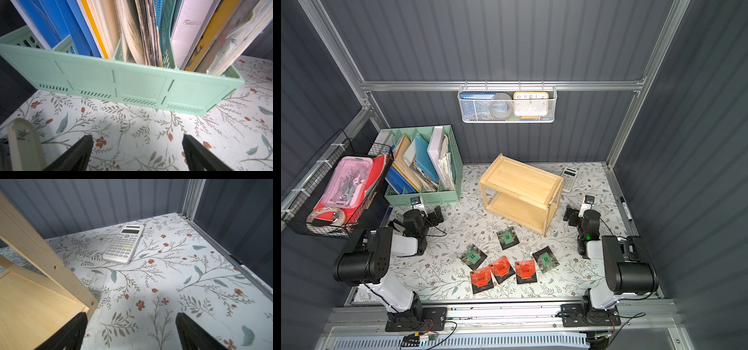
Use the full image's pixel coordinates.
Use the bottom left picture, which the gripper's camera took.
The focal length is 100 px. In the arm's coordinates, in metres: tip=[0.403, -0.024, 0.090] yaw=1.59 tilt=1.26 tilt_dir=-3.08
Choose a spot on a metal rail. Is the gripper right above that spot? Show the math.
Metal rail: pixel (221, 249)
Where the gripper would land: (138, 335)
Offset right in the picture ≈ 0.222 m
Offset up in the picture ≈ 0.167 m
Picture right, in the arm's axes = (cos(yaw), sin(yaw)) = (cos(1.59), sin(1.59)) = (-0.019, 1.000)
Picture up, in the arm's axes = (-sin(yaw), cos(yaw)) = (-1.000, -0.019)
Move = offset right * picture right + offset up * picture up = 0.222 * (-0.019, 1.000) + 0.167 * (-1.000, -0.019) = (-0.171, 0.219) m
Goal = tip + move = (0.403, -0.024) + (-0.171, 0.219) = (0.232, 0.195) m
Distance to move = sqrt((-0.171)^2 + 0.219^2) = 0.278 m
Lined up (within 0.02 m)? 0.278 >= 0.02, so no
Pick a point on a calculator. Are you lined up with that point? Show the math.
Calculator: pixel (124, 244)
Where the gripper would land: (138, 335)
Offset right in the picture ≈ -0.034 m
Offset up in the picture ≈ 0.208 m
Picture right, in the arm's axes = (cos(yaw), sin(yaw)) = (cos(1.59), sin(1.59)) = (-0.019, 1.000)
Picture up, in the arm's axes = (-sin(yaw), cos(yaw)) = (-1.000, -0.019)
Move = offset right * picture right + offset up * picture up = -0.034 * (-0.019, 1.000) + 0.208 * (-1.000, -0.019) = (-0.207, -0.038) m
Goal = tip + move = (0.403, -0.024) + (-0.207, -0.038) = (0.196, -0.062) m
Distance to move = sqrt((-0.207)^2 + (-0.038)^2) = 0.210 m
Lined up (within 0.02 m)? 0.210 >= 0.02, so no
